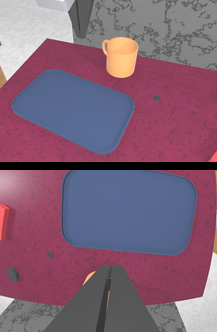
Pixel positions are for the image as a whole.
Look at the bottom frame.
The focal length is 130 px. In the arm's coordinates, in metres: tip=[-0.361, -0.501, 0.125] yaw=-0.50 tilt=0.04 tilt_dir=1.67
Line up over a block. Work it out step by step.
Block: at (1, 221)
Spot straight below the gripper: (121, 227)
Error right in the picture ≈ -0.336 m
Error up in the picture ≈ 0.047 m
Picture right, in the arm's axes = (cos(yaw), sin(yaw)) = (cos(-0.50), sin(-0.50)) = (0.878, -0.479)
Picture up, in the arm's axes = (-sin(yaw), cos(yaw)) = (0.479, 0.878)
Move = error right × picture right + error up × picture up = -0.336 × (0.878, -0.479) + 0.047 × (0.479, 0.878) = (-0.272, 0.202) m
Target = tip + move = (-0.361, -0.501) + (-0.272, 0.202) = (-0.633, -0.299) m
Distance to move = √((-0.272)² + 0.202²) = 0.339 m
Lined up before the move (within 0.02 m)? 0.339 ≥ 0.02, so no
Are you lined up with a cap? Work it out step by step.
Cap: at (12, 274)
Spot straight below the gripper: (121, 227)
Error right in the picture ≈ -0.358 m
Error up in the picture ≈ -0.123 m
Picture right, in the arm's axes = (cos(yaw), sin(yaw)) = (cos(-0.50), sin(-0.50)) = (0.878, -0.479)
Picture up, in the arm's axes = (-sin(yaw), cos(yaw)) = (0.479, 0.878)
Move = error right × picture right + error up × picture up = -0.358 × (0.878, -0.479) + (-0.123) × (0.479, 0.878) = (-0.373, 0.063) m
Target = tip + move = (-0.361, -0.501) + (-0.373, 0.063) = (-0.734, -0.438) m
Distance to move = √((-0.373)² + 0.063²) = 0.378 m
Lined up (within 0.02 m)? 0.378 ≥ 0.02, so no
